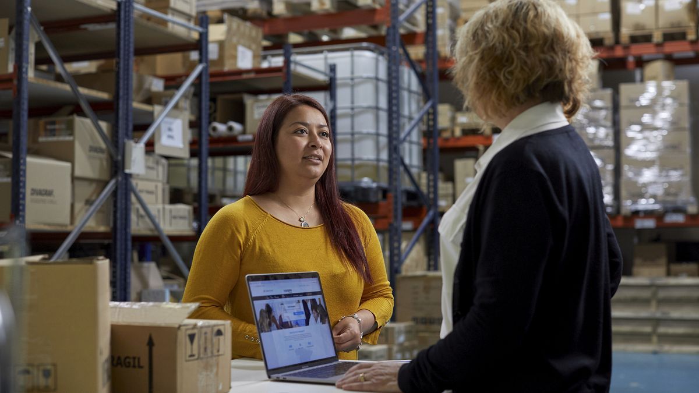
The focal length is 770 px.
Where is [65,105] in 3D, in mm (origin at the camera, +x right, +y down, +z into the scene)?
(-1908, -615, 5164)

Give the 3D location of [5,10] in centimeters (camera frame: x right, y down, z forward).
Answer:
(-205, -111, 457)

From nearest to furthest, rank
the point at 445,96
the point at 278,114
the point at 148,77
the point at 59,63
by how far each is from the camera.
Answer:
1. the point at 278,114
2. the point at 59,63
3. the point at 148,77
4. the point at 445,96

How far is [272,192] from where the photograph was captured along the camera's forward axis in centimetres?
264

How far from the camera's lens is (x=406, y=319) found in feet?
19.5

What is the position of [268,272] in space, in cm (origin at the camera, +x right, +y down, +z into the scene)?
(-25, 24, 240)

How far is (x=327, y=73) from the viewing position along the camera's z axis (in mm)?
7133

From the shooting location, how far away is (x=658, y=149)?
8500mm

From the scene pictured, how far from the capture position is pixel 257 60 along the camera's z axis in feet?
23.9

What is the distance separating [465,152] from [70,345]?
9516 mm

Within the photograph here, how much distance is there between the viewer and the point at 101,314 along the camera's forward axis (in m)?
1.51

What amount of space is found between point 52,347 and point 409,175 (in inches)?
232

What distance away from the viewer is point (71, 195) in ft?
14.8

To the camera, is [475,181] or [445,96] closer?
[475,181]

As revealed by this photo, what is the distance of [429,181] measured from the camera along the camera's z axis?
25.1ft

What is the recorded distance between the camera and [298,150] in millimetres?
2582

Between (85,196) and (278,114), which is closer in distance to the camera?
(278,114)

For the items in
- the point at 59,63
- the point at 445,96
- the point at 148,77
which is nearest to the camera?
the point at 59,63

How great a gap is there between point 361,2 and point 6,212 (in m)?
4.96

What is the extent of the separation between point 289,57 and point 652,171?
4.57 metres

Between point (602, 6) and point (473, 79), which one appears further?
point (602, 6)

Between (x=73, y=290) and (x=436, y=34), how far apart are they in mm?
6124

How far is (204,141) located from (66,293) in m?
4.19
